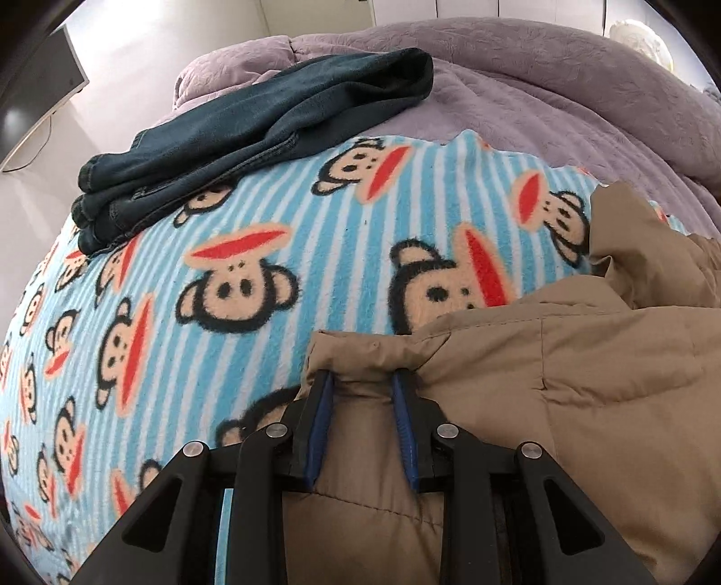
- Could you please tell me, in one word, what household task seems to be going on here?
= Folding
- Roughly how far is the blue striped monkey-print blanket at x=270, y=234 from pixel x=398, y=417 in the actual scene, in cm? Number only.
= 13.0
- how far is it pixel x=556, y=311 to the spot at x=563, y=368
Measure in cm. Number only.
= 2.8
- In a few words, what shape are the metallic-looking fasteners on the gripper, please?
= Small and round
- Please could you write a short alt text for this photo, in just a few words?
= Gripper holding brown fabric on a bed
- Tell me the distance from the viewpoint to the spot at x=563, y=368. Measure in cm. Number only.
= 10.0
